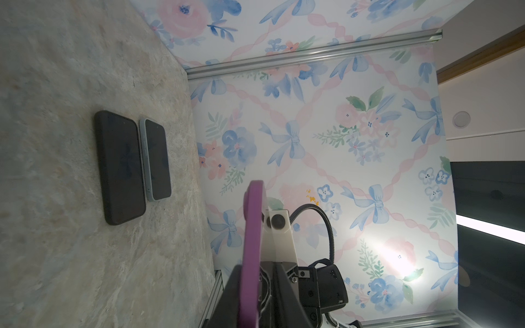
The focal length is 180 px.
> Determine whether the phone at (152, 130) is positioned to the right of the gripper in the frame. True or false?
False
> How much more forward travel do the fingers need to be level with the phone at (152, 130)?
0.295 m
